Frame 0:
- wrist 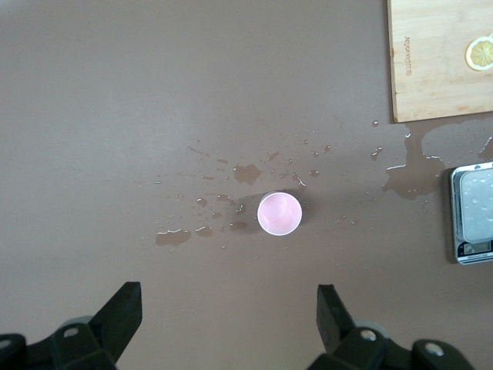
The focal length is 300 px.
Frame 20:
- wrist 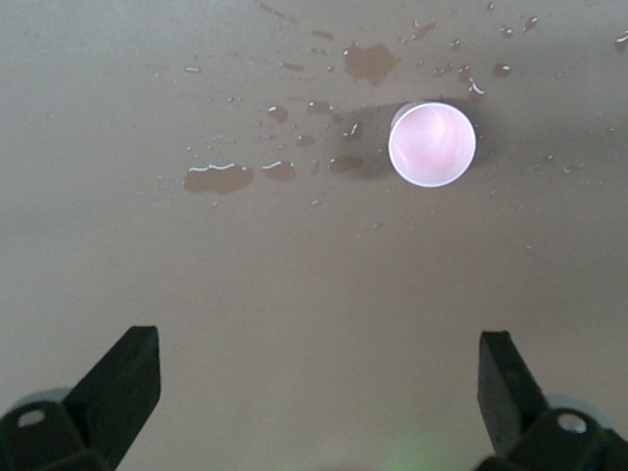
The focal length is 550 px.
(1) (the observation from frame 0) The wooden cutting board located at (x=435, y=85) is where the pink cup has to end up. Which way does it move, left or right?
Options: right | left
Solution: right
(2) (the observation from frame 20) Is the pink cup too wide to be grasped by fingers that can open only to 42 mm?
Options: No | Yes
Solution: Yes
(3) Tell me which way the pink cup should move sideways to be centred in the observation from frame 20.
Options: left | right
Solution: left
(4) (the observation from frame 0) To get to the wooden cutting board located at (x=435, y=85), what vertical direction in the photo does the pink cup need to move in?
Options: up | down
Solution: up
